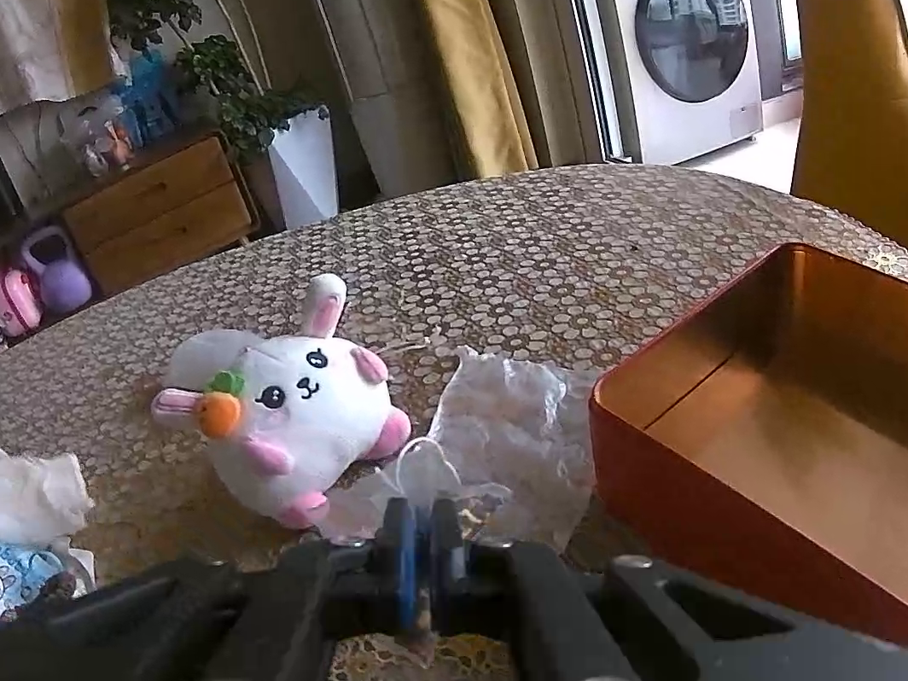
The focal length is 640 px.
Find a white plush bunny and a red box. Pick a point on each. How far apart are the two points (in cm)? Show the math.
White plush bunny: pixel (286, 412), depth: about 31.7 cm
Red box: pixel (821, 439), depth: about 28.9 cm
Difference across the image: about 28.1 cm
Depth difference = 31.7 - 28.9 = 2.8 cm
Distance = sqrt(difference across the image^2 + depth difference^2) = sqrt(28.1^2 + 2.8^2) = 28.2 cm
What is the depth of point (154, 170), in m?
1.608
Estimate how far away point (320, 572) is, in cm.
8.6
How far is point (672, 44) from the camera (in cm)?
162.3
